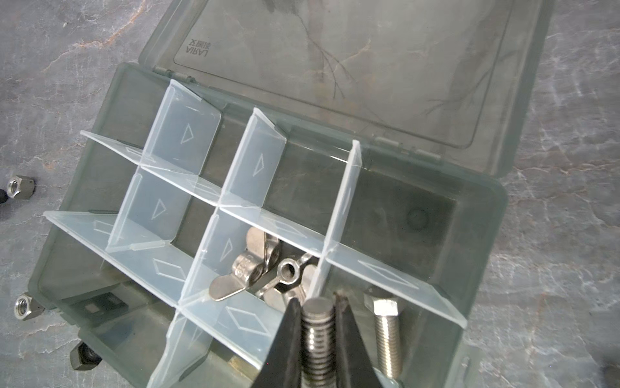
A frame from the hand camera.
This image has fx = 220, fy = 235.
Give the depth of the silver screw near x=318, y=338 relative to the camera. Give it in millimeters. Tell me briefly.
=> Roughly 76 mm from the viewpoint.
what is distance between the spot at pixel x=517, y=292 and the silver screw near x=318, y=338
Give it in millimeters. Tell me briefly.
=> Estimated: 147 mm.
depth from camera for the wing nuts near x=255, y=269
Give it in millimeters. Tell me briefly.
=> Estimated at 155 mm.
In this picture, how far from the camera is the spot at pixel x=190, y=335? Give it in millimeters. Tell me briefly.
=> I'd estimate 153 mm.
